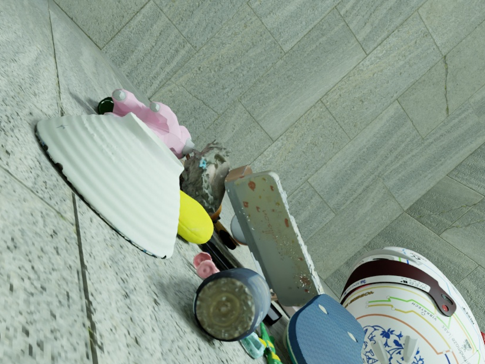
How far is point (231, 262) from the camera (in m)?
0.698
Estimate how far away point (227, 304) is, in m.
0.461
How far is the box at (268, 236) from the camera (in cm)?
81.9
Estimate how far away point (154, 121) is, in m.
0.801
